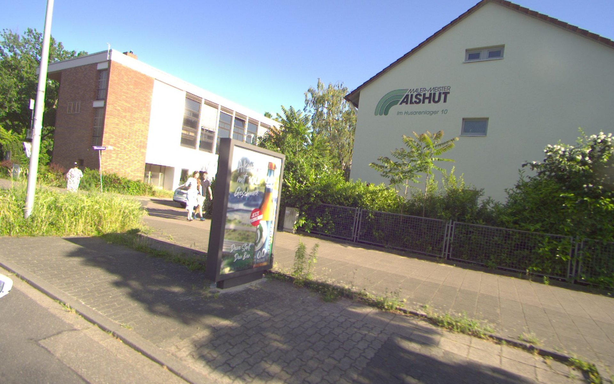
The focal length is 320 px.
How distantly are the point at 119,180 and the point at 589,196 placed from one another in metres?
23.5

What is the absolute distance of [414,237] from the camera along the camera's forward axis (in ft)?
28.0

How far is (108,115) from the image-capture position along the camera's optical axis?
24.2 metres

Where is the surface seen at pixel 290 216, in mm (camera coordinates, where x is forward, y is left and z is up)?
(10157, 585, -478)

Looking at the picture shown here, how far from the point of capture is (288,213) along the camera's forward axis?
10.2 m

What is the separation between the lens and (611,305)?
5.57 meters

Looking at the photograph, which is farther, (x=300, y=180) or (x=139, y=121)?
(x=139, y=121)

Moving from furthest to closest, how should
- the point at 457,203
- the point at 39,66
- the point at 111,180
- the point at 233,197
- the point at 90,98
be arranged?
the point at 90,98, the point at 111,180, the point at 457,203, the point at 39,66, the point at 233,197

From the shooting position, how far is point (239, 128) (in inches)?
1435

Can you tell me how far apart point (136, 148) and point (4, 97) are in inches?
744

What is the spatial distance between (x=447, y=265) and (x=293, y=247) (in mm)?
3836

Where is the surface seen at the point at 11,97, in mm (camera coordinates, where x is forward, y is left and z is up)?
(31482, 29591, 9865)

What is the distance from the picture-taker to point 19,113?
3179cm

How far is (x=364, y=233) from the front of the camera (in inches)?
361

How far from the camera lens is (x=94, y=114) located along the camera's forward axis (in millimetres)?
25307

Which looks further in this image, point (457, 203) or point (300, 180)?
point (300, 180)

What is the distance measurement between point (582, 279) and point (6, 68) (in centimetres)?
5135

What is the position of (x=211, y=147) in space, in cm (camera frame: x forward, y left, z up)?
(3332, 1021, 538)

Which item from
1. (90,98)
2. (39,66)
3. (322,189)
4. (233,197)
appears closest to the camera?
(233,197)

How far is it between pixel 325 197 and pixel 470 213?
428 centimetres

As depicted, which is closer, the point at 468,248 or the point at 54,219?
the point at 54,219

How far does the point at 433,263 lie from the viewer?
25.4 feet

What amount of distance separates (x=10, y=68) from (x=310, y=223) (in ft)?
146
